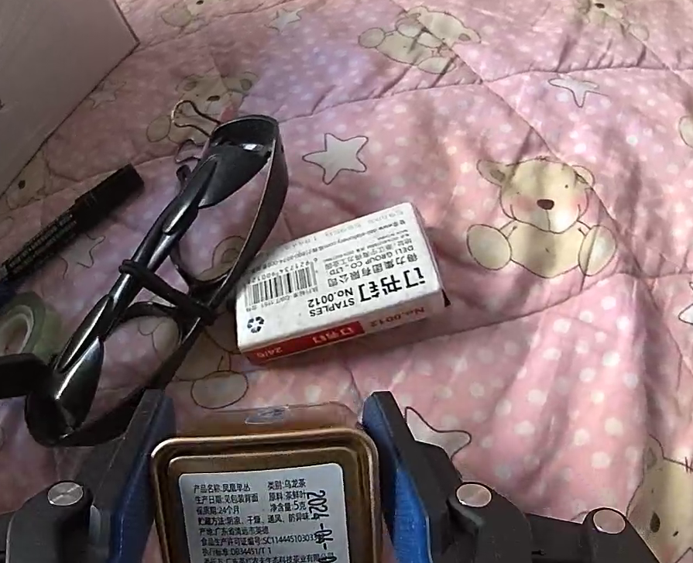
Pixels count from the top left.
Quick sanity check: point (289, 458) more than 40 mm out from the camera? yes
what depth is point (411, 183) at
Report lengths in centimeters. I'd say 18.8 cm.
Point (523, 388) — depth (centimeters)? Point (523, 388) sits about 14.4 cm away.
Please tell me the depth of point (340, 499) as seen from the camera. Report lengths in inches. 3.5 in, roughly.
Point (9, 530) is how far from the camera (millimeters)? About 56 mm from the camera.
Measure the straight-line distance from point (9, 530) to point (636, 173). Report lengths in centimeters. 23.4 cm or so.
